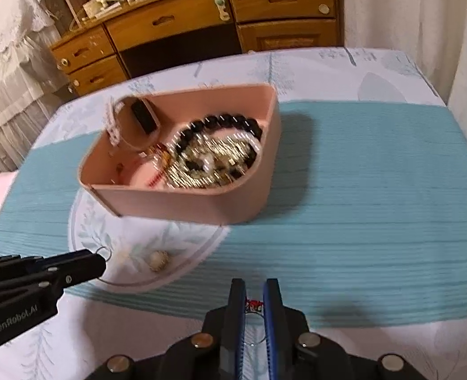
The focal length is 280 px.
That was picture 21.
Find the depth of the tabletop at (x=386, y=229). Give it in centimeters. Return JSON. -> {"value_cm": 17.8}
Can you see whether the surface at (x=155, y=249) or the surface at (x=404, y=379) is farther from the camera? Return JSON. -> {"value": "surface at (x=155, y=249)"}
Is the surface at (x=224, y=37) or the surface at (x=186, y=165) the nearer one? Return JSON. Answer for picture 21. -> {"value": "surface at (x=186, y=165)"}
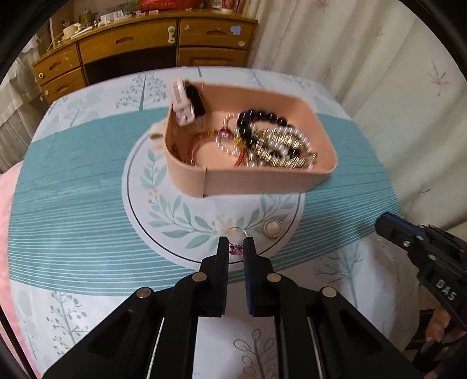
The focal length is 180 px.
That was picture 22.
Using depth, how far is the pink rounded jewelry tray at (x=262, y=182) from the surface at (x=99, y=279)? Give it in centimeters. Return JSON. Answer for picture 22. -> {"value_cm": 17.8}
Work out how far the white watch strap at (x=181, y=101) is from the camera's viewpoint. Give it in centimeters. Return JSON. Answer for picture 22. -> {"value_cm": 15.1}
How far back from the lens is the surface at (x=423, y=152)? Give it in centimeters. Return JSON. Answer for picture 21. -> {"value_cm": 20.9}
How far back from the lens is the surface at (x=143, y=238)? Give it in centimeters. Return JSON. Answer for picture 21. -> {"value_cm": 22.7}
